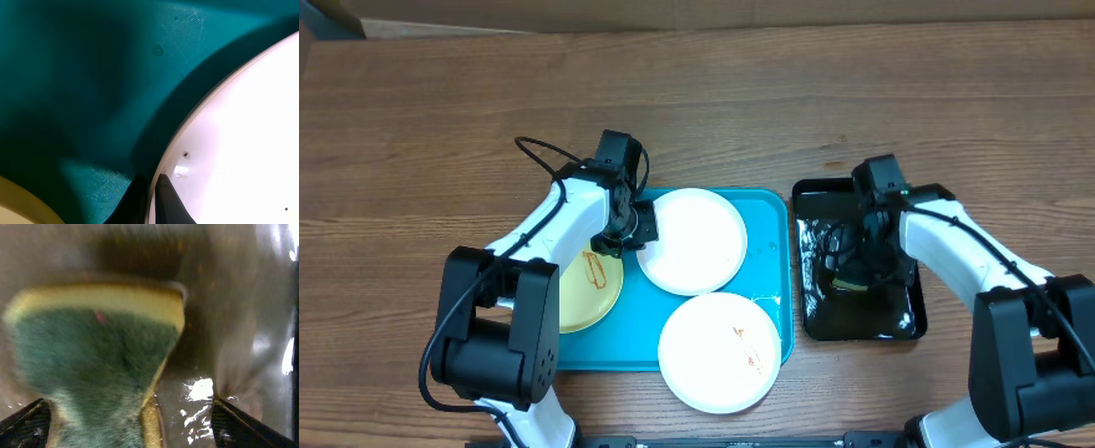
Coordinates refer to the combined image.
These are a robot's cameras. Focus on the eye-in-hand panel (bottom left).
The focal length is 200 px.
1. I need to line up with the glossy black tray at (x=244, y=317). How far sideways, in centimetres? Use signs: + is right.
4.6
